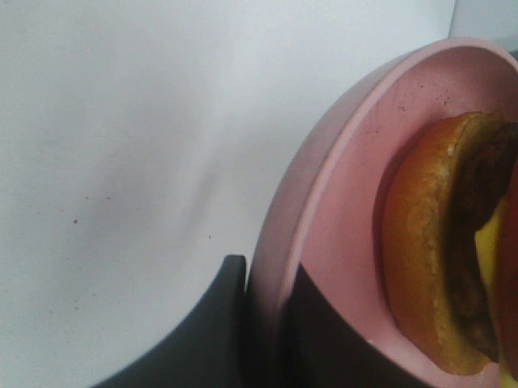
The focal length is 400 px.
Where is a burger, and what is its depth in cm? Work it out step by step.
Position in the image: (428, 242)
Edges: (435, 363), (456, 117)
Span in the image = sqrt((456 - 435)^2 + (363 - 117)^2) = 247 px
Actual span ≈ 8.9 cm
Distance = focal length * actual span / span in the image = 400 * 8.9 / 247 = 14.4 cm
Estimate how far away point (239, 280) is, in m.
0.10
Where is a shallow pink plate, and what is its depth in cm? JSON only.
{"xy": [340, 186], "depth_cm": 13.6}
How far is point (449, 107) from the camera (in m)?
0.16
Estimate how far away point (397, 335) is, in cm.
15.9
